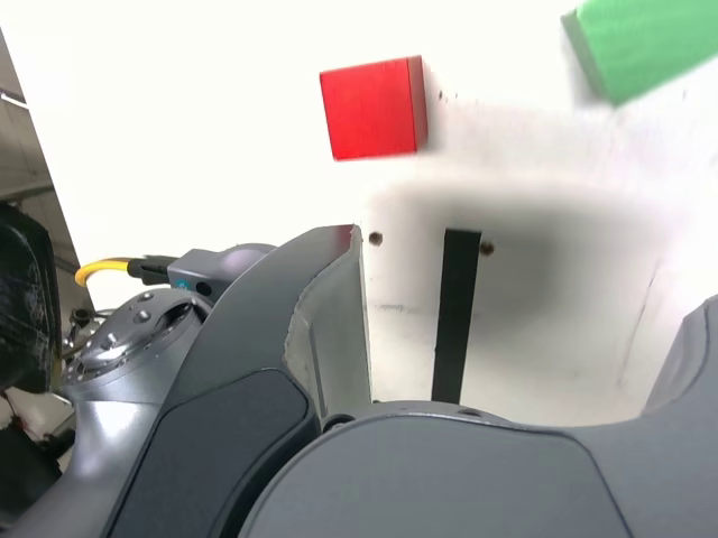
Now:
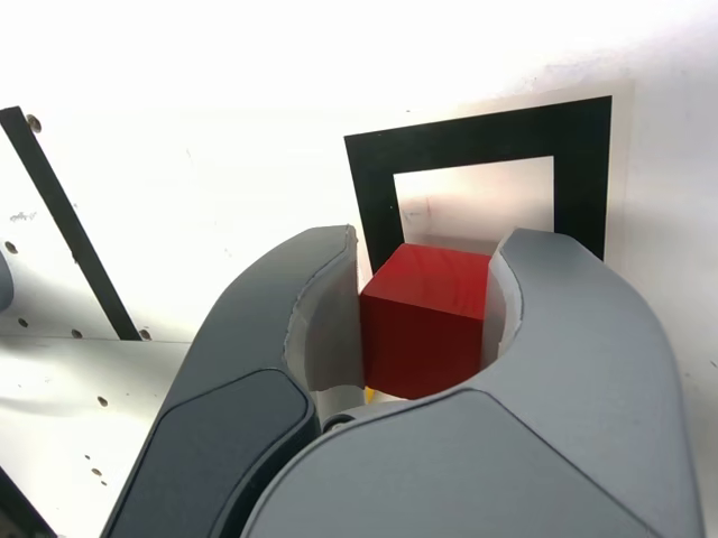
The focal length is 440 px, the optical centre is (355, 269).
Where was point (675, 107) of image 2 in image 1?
out of view
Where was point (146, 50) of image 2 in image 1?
[663, 235]
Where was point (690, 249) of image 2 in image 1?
out of view
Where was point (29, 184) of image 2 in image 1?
[434, 287]
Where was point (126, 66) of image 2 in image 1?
[631, 239]
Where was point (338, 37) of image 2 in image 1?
out of view
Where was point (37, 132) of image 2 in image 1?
[483, 255]
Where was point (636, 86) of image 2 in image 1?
out of view
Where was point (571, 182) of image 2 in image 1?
out of view
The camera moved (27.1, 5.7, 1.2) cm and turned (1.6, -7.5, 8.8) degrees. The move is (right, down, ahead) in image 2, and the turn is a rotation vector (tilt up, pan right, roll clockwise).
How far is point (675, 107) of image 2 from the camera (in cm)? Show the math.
Match in image 1: out of view, so can't triangulate
Depth by eye ≈ 14.3 cm
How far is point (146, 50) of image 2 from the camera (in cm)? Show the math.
Match in image 1: (663, 235)
Lens distortion: small
Without the rotation = (663, 235) rotated by (-1.6, 7.5, -8.8) degrees = (747, 188)
Shift in x = 747 - 146 = 601 px
Pixels from centre = 747 - 355 = 392 px
Depth = (focal length × move right - pixels from centre × move ahead) / shift = (440 × 27.1 - 392 × 1.2) / 601 = (11924 - 470.4) / 601 = 11453.6 / 601 = 19.1 cm
